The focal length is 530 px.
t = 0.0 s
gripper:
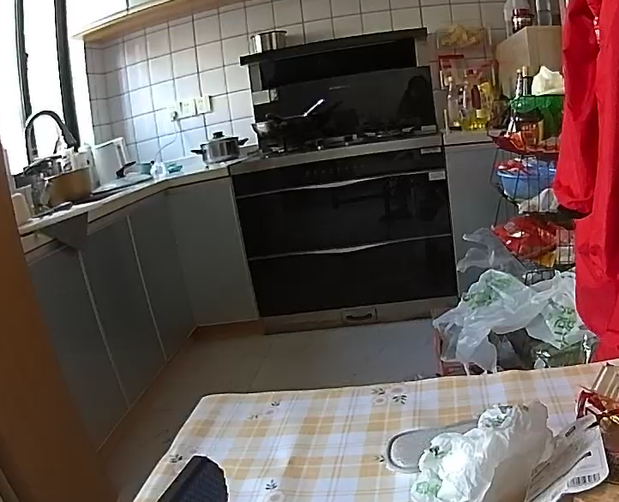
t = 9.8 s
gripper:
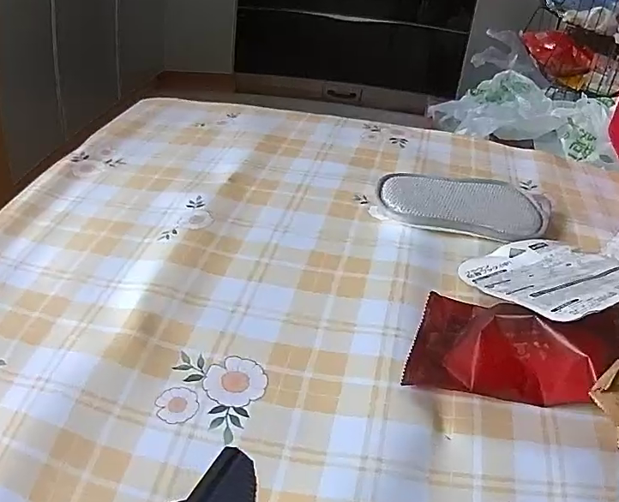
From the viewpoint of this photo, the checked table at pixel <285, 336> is 1.1 feet away.
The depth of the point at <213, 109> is 2.2 feet.
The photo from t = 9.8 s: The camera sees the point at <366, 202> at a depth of 1.6 feet.
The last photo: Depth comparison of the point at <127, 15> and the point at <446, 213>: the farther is the point at <127, 15>.
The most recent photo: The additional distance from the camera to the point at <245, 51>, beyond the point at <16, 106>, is 2.6 feet.
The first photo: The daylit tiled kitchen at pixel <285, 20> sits 8.4 feet from the camera.
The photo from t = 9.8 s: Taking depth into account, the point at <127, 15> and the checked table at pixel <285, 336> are 5.8 feet apart.
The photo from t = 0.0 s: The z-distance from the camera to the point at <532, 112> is 4.7 feet.
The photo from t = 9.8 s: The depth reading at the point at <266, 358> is 1.1 feet.
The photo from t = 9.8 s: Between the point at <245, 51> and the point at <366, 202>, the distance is 5.7 feet.
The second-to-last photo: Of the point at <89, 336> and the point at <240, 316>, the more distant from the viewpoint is the point at <240, 316>.
